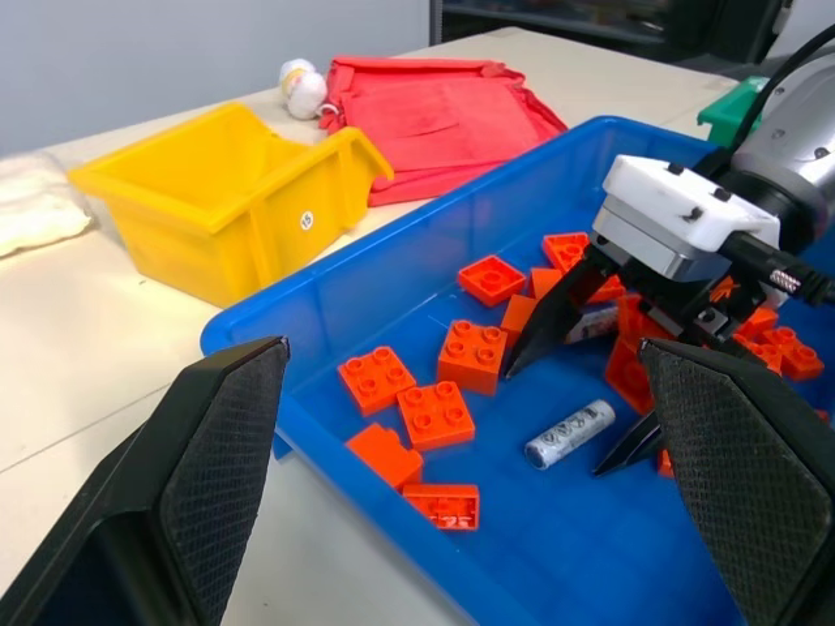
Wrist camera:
Straight-line distance, the long orange plastic brick seen at (375,377) to the slim silver-grey battery seen at (561,440): 9.2 cm.
To grasp the long orange plastic brick seen at (375,377), the gripper must open about 2.8 cm.
Looking through the camera, the long orange plastic brick seen at (375,377) is about 25.4 cm away.
